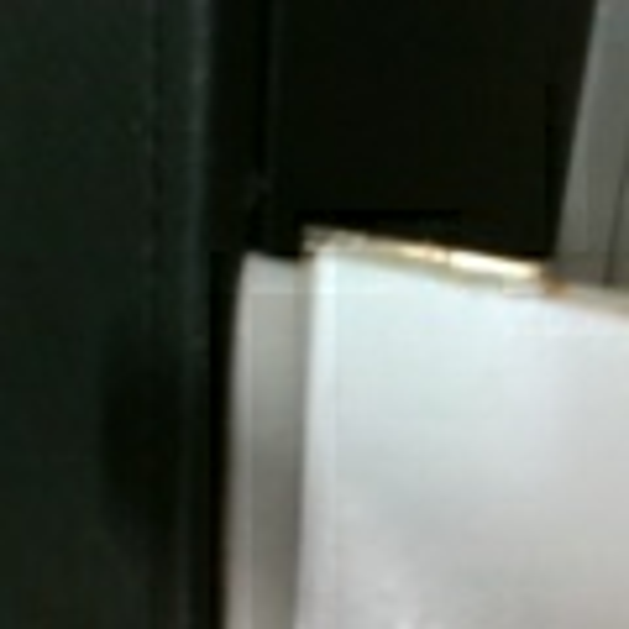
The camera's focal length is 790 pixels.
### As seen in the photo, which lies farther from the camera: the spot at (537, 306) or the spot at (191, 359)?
spot at (191, 359)

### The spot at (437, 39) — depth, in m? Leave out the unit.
0.069

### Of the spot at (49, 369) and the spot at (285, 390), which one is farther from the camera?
spot at (49, 369)

